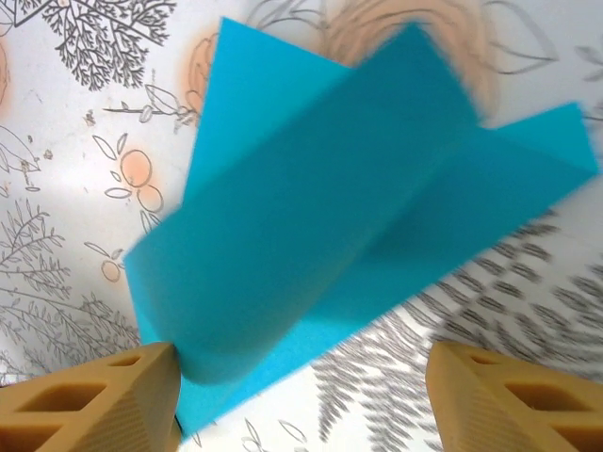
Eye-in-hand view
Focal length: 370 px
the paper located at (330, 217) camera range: 8.5 cm
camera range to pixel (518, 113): 7.3 cm
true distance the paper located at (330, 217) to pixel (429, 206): 2.2 cm
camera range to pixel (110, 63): 10.6 cm
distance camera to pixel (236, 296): 9.6 cm
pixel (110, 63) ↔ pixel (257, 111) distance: 5.2 cm
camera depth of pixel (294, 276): 9.1 cm
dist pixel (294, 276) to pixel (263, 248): 1.0 cm
